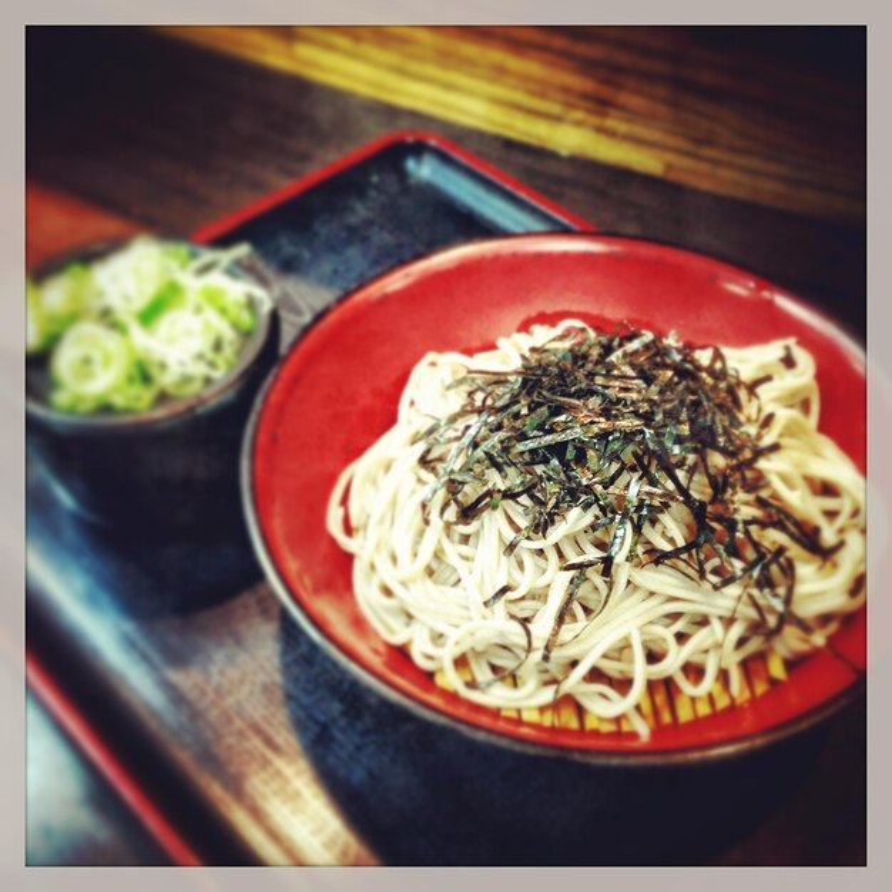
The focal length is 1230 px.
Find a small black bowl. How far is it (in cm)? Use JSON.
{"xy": [154, 441], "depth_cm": 41.1}
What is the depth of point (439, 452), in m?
0.399
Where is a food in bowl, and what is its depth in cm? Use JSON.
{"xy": [602, 516], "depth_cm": 36.9}
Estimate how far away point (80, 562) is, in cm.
44.7
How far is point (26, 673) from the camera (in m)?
0.417
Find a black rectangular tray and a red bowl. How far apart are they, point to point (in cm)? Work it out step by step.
Black rectangular tray: pixel (210, 596), depth ≈ 43.0 cm
Red bowl: pixel (473, 317), depth ≈ 44.6 cm
Gap in the image plane ≈ 13.5 cm
Depth gap = 44.6 − 43.0 = 1.6 cm
Straight-line distance = √(gap in the image plane² + depth gap²) = √(13.5² + 1.6²) = 13.6 cm
